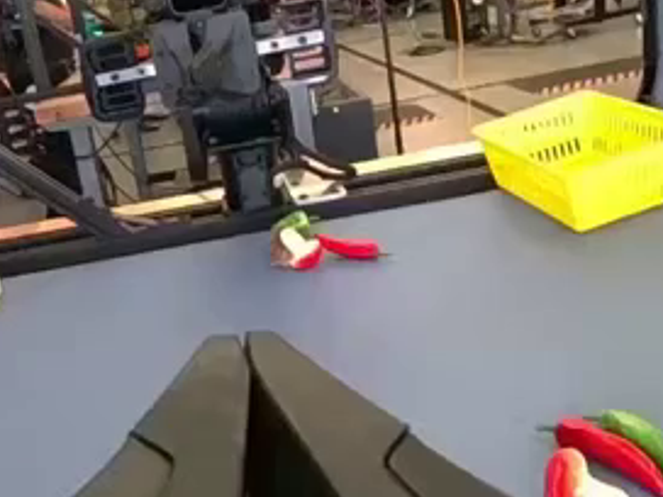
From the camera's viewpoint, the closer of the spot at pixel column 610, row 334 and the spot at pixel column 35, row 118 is the spot at pixel column 610, row 334.
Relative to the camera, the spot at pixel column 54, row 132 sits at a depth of 205.6 centimetres.
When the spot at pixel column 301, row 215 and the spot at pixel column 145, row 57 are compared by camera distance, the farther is the spot at pixel column 301, row 215.
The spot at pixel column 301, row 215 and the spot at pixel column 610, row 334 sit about 29.0 centimetres from each other.
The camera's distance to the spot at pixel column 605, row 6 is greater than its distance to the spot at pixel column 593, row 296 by 416.9 centimetres.
